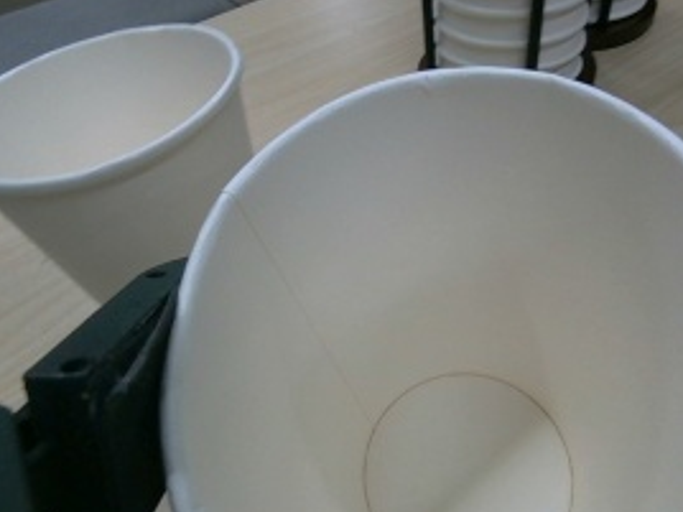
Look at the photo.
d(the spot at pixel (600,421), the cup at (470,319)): 3.4 cm.
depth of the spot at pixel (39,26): 183.4 cm.
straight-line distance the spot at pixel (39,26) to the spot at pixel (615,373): 214.4 cm.
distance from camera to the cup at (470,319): 12.3 cm.
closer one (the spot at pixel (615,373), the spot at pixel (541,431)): The spot at pixel (615,373).
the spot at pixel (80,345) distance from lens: 7.0 cm.
